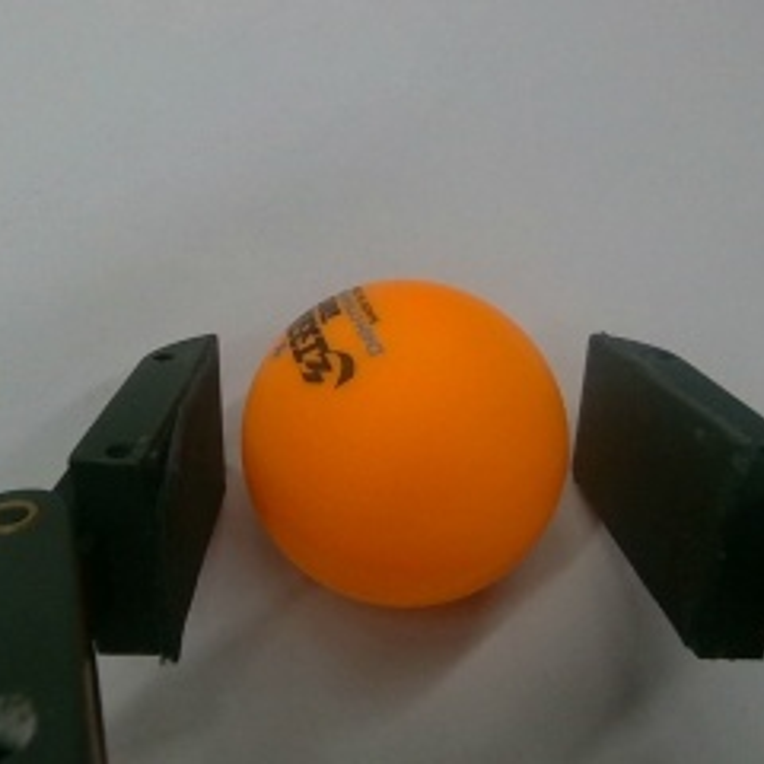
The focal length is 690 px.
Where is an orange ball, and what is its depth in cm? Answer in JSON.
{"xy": [405, 440], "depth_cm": 7.2}
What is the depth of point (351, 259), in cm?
12.7
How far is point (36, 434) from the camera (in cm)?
11.2
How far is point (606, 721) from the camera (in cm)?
9.0
